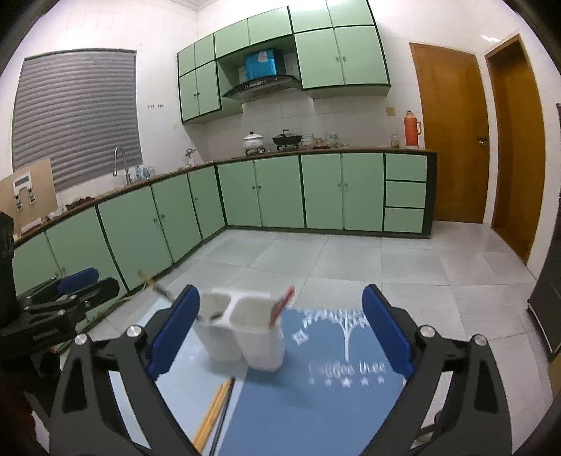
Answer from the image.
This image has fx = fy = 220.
How far into the scene is the spot at (133, 302), counting from the camera? Measure in cm. Just the number. 125
So which is further, the spot at (382, 353) or the spot at (343, 107)? spot at (343, 107)
How far away does the spot at (442, 252) sit from the point where this was shot? Measure in cm. Just the number. 140
What's the range from the camera to the spot at (406, 336)? Measure in cm. Just the number. 7
i need the depth for the spot at (221, 217)
Measure in cm. Just the number. 233
